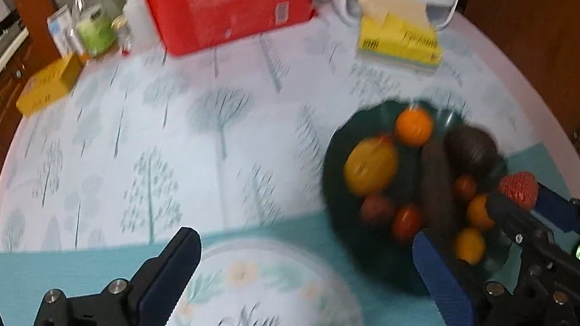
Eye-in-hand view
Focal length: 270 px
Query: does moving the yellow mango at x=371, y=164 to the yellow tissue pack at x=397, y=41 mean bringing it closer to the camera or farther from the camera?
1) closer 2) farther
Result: 2) farther
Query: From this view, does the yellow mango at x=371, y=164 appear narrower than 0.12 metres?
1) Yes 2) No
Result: 1) Yes
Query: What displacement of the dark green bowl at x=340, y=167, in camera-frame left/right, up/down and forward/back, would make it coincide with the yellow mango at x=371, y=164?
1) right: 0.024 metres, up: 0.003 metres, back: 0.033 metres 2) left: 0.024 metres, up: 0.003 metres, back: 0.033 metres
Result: 1) right: 0.024 metres, up: 0.003 metres, back: 0.033 metres
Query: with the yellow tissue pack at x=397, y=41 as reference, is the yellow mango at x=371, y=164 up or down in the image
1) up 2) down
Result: 2) down
